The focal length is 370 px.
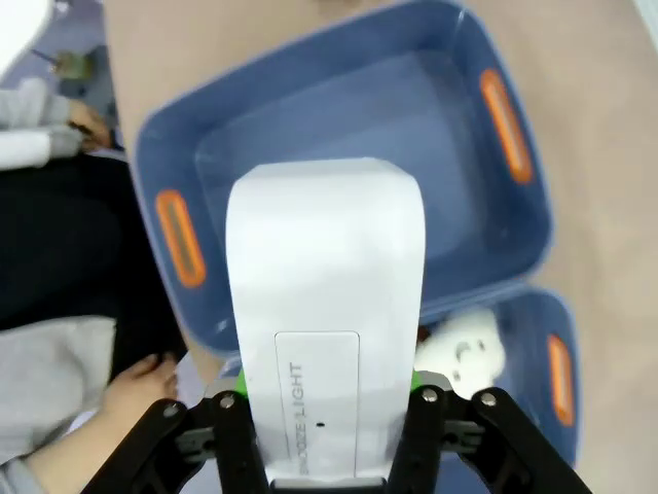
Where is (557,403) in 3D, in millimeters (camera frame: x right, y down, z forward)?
(194, 128, 256)

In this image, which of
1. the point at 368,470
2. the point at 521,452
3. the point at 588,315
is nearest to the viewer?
the point at 521,452

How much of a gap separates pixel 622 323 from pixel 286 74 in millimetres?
396

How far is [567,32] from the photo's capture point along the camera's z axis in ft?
0.855

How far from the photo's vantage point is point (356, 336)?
0.090 metres

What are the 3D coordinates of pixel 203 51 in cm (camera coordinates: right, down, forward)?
(-13.1, -21.0, 33.6)

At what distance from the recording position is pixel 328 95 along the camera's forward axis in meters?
0.311

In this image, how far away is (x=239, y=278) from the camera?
8.6 cm

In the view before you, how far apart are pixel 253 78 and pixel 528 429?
0.917ft

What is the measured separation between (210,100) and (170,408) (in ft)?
0.814

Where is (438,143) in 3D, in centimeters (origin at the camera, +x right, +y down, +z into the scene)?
(9.4, -9.3, 30.0)

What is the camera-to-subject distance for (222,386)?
11.4 cm

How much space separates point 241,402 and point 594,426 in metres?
0.413

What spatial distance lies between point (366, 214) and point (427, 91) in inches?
10.25

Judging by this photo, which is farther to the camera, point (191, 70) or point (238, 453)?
point (191, 70)

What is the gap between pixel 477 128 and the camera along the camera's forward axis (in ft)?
0.949

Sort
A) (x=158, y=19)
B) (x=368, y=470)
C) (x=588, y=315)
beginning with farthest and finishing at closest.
1. (x=158, y=19)
2. (x=588, y=315)
3. (x=368, y=470)

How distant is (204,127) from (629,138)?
0.410 m

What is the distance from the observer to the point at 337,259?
0.084 metres

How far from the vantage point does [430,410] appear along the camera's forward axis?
3.87 inches

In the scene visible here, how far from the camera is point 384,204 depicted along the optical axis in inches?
3.25

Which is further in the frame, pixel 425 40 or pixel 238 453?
pixel 425 40

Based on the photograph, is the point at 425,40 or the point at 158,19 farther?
the point at 158,19
